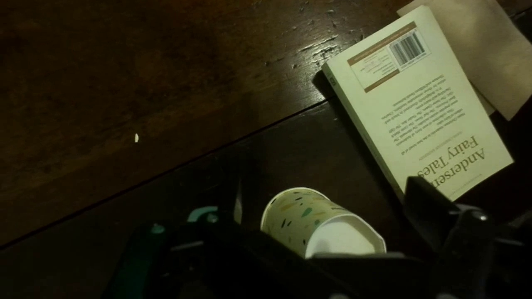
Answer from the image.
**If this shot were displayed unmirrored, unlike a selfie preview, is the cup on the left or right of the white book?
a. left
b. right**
a

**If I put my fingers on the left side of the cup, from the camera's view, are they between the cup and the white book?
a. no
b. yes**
a

